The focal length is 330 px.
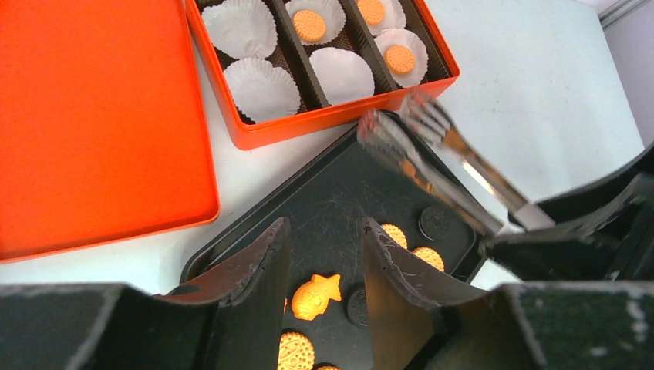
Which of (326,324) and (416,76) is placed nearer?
(326,324)

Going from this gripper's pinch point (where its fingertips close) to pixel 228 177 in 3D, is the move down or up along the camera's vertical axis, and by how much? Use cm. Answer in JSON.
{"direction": "up", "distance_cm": 2.7}

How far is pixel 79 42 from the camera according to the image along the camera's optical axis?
0.362 meters

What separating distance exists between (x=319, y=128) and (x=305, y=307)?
0.213m

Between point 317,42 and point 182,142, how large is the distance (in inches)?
8.88

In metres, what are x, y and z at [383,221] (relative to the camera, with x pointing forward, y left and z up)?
(0.417, -0.069, -0.045)

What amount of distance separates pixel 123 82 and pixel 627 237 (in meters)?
0.451

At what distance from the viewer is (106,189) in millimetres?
330

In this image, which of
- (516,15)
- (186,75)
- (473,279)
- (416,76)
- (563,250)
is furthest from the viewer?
(516,15)

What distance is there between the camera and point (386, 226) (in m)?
0.406

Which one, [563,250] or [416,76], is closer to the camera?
[563,250]

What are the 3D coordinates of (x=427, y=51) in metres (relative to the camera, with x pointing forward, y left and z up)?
(0.487, -0.146, 0.199)

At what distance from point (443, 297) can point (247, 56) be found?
40.6cm

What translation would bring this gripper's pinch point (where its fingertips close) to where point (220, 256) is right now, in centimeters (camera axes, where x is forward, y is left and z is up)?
(19.7, 11.2, -5.6)

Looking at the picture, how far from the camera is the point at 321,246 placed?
38.3 centimetres

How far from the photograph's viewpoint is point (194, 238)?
344 mm

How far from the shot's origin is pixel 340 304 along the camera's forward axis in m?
0.369

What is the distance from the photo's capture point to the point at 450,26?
0.568 meters

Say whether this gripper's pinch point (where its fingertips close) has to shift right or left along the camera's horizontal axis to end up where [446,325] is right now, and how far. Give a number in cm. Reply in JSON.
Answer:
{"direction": "right", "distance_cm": 1.9}

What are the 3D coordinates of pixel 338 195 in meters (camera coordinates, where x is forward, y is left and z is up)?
(0.409, -0.013, -0.012)

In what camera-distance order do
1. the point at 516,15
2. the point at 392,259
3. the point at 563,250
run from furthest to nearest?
1. the point at 516,15
2. the point at 563,250
3. the point at 392,259

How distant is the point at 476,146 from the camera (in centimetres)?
50.6

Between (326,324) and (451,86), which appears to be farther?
(451,86)

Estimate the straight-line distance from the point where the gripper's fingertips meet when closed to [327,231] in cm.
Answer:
24.4

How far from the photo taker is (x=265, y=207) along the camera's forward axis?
362 mm

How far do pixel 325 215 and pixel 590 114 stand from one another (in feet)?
1.884

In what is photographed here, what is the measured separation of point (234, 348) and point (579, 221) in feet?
0.727
